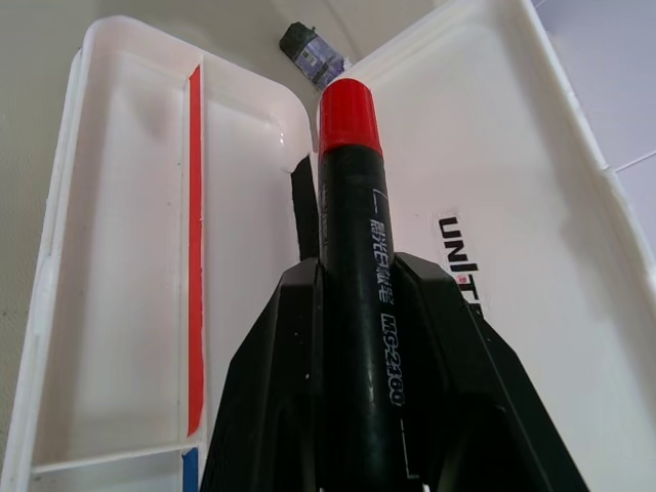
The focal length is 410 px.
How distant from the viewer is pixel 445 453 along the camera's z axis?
0.060m

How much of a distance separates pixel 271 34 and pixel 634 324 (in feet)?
0.786

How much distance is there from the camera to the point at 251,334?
0.070 m

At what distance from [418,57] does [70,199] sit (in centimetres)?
13.6

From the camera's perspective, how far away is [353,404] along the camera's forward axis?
0.227 ft

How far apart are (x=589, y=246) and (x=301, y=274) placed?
0.079 meters

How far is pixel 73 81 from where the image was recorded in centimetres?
14.6

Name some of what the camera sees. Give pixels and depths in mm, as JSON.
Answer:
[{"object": "red marker", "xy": [354, 255], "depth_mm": 83}]

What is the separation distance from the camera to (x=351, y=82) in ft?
0.407

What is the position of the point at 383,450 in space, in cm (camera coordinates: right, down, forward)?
(1.0, 3.4, 6.6)

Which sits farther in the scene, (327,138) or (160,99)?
(160,99)

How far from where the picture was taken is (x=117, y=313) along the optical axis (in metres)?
0.121

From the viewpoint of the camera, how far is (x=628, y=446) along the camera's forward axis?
3.67 inches

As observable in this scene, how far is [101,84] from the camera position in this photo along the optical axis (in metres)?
0.151

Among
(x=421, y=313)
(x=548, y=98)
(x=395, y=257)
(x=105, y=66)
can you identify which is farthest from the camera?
(x=105, y=66)

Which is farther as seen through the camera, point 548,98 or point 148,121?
point 148,121

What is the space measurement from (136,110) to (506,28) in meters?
0.137

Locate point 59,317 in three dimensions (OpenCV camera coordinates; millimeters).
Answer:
(-73, 20, 111)
